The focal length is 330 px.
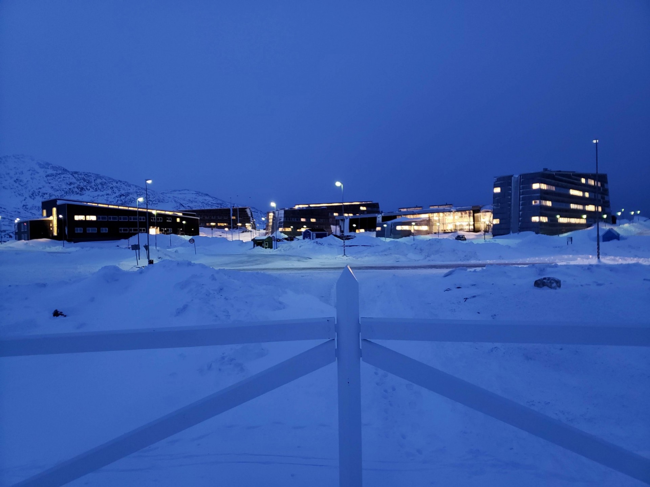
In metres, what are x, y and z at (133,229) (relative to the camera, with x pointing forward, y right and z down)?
(72.88, -42.84, -3.15)

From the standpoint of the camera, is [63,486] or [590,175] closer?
[63,486]

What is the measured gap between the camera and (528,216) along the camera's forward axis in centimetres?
5916

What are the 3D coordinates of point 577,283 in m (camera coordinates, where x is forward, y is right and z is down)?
(11.37, 8.84, 1.41)

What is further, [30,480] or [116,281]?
[116,281]

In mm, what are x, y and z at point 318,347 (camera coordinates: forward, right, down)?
(1941, -39, 622)

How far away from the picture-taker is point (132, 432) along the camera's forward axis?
5.91 ft

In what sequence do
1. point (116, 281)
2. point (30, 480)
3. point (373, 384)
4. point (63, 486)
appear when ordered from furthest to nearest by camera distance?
point (116, 281)
point (373, 384)
point (63, 486)
point (30, 480)

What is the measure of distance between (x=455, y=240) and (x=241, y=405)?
1259 inches

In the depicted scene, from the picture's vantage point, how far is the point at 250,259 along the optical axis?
32812 mm

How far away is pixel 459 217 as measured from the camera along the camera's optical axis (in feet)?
256

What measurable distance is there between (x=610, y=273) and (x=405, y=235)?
59.1 m

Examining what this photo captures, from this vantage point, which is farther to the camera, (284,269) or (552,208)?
(552,208)

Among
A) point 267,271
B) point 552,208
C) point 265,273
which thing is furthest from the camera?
point 552,208

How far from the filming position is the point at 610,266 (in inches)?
554

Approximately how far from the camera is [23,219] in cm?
7731

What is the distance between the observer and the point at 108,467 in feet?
11.5

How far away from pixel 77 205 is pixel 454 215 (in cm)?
8083

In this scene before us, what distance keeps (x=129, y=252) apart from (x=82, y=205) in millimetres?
35303

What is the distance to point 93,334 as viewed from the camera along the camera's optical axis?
194 centimetres

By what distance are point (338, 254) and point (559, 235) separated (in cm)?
4095

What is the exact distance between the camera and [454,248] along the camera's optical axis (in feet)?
104

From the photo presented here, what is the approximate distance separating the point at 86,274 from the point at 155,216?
61147 millimetres
